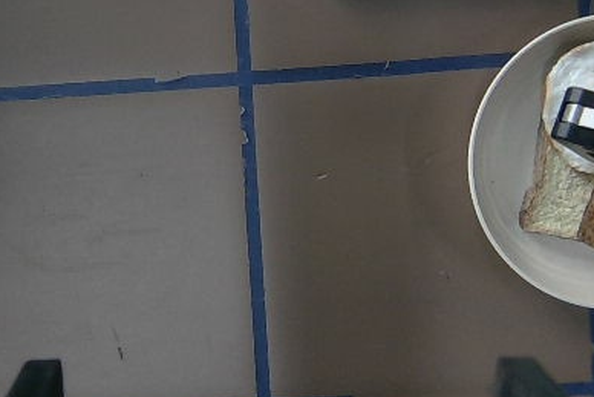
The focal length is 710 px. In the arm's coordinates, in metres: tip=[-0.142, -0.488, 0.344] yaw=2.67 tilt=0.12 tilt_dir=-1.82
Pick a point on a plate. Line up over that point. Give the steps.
Plate: at (507, 213)
Going straight down, the gripper lands at: (253, 201)
Error right in the image ~ 0.178 m
Error up in the image ~ -0.012 m
Image right, in the arm's axes = (cos(yaw), sin(yaw)) = (cos(2.67), sin(2.67)) = (-0.891, 0.454)
Image up, in the arm's axes = (-sin(yaw), cos(yaw)) = (-0.454, -0.891)
Move = error right * image right + error up * image up = 0.178 * (-0.891, 0.454) + (-0.012) * (-0.454, -0.891) = (-0.153, 0.092) m
New position = tip + move = (-0.142, -0.488) + (-0.153, 0.092) = (-0.295, -0.396) m
Distance to move = sqrt((-0.153)**2 + 0.092**2) = 0.179 m
Lined up before moving (within 0.02 m)? 0.179 >= 0.02, so no
